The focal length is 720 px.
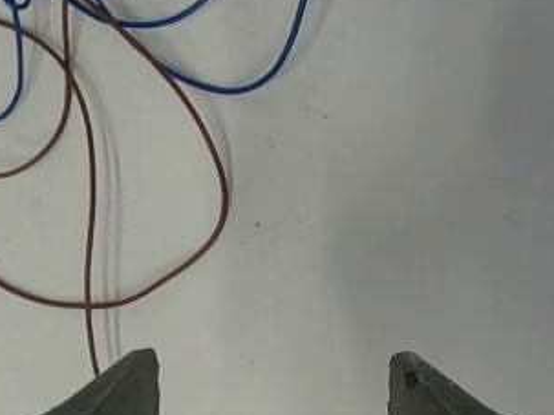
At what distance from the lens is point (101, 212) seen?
0.244 metres

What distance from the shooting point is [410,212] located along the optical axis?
7.59 inches

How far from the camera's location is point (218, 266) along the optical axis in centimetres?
22.5

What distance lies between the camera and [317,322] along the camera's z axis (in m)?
0.210

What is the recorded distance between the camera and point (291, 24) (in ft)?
0.667

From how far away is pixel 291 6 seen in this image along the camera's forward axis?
7.97 inches

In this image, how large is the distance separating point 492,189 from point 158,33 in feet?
0.365

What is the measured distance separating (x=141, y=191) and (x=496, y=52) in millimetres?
118

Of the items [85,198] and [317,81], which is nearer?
[317,81]

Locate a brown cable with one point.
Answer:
(180, 152)

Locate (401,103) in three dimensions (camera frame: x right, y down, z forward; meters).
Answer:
(0.032, -0.027, 0.190)

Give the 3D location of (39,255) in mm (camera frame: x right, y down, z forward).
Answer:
(-87, 18, 262)

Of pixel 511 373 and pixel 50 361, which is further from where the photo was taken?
pixel 50 361

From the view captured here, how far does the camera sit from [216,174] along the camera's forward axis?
0.221 m

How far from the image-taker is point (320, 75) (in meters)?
0.201

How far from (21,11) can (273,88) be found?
0.101 m

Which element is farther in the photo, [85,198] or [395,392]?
[85,198]
